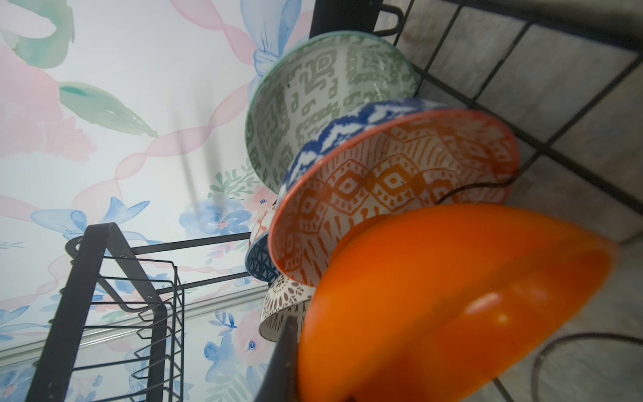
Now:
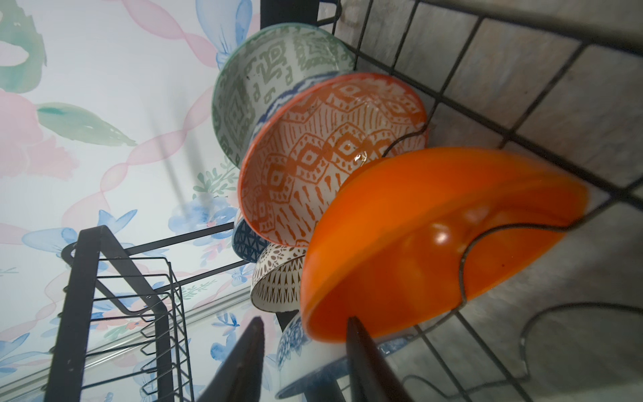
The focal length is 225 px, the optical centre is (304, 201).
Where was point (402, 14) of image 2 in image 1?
[502, 36]
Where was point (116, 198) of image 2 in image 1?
[129, 187]
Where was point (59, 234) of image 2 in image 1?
[68, 215]
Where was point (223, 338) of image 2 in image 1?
[218, 338]
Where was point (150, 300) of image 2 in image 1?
[151, 300]
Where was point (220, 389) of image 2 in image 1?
on the gripper
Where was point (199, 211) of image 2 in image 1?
[212, 210]
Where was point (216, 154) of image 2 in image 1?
[237, 155]
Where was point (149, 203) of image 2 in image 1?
[162, 196]
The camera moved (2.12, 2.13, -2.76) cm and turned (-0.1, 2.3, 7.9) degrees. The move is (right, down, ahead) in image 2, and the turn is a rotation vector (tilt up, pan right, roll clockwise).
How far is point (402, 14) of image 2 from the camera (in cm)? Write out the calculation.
Match in image 1: (502, 36)
Lens distortion: small, but non-square pixels can throw off triangulation
Estimated depth: about 14.6 cm
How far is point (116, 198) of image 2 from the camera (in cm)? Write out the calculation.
Match in image 1: (129, 187)
Lens distortion: small
With the camera's turn undone = (129, 187) rotated by (0.1, -2.3, -7.9) degrees = (114, 212)
Parallax in y = 212 - 198 = 14 px
Pixels from centre = 212 - 201 = 11 px
Depth = (focal length * move down - pixels from centre * move ahead) / parallax = (225 * 2.13 - 11 * (-2.76)) / 14 = (479.25 - (-30.36)) / 14 = 509.61 / 14 = 36.4 cm
